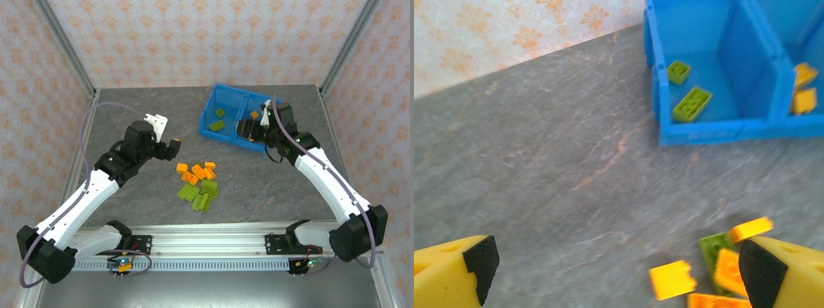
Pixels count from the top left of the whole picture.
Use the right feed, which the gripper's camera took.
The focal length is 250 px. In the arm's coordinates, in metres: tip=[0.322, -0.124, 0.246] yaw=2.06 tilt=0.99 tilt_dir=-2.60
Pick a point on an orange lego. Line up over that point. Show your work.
Orange lego: at (672, 280)
Spot straight below the gripper: (638, 287)
Gap right in the image ≈ 0.037 m
Gap up in the image ≈ 0.005 m
Image right, in the arm's axes = (cos(yaw), sin(yaw)) = (cos(2.06), sin(2.06)) = (-0.470, 0.883)
Image up, in the arm's axes = (-sin(yaw), cos(yaw)) = (-0.883, -0.470)
Move = gap right × image right + gap up × image up = 0.037 × (-0.470, 0.883) + 0.005 × (-0.883, -0.470) = (-0.022, 0.030) m
New position = tip + move = (0.322, -0.124) + (-0.022, 0.030) = (0.300, -0.094) m
Distance to move = √((-0.022)² + 0.030²) = 0.037 m
Lined up before moving (within 0.02 m)? 0.037 ≥ 0.02, so no
